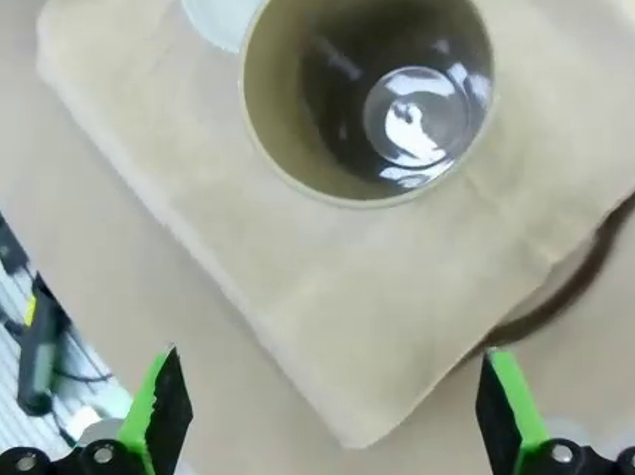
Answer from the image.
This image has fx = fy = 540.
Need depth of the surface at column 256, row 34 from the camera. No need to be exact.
174 mm.
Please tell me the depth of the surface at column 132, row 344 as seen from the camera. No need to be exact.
408 mm.
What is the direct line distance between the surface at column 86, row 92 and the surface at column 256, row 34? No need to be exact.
250 mm.
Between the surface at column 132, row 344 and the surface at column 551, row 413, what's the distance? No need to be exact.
316 mm.
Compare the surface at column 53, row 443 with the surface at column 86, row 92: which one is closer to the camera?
The surface at column 86, row 92.
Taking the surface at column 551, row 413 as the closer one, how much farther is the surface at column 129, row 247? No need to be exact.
78 mm.
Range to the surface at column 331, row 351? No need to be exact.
342 mm.
